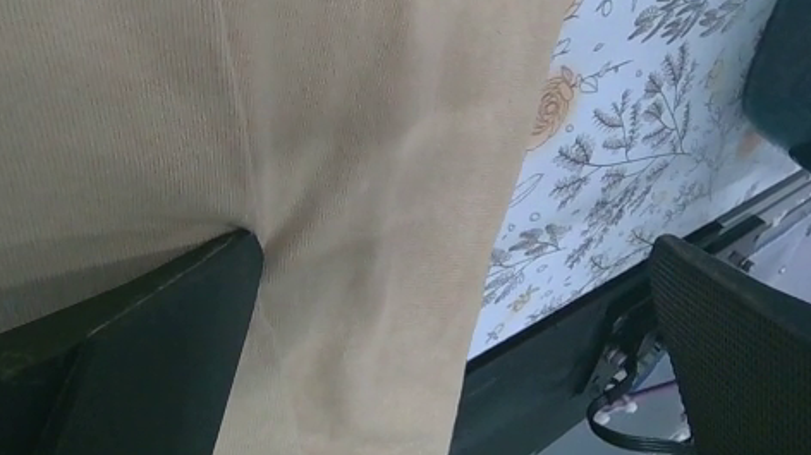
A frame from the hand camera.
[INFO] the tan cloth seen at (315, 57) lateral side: Left
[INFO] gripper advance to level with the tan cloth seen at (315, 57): 0.024 meters
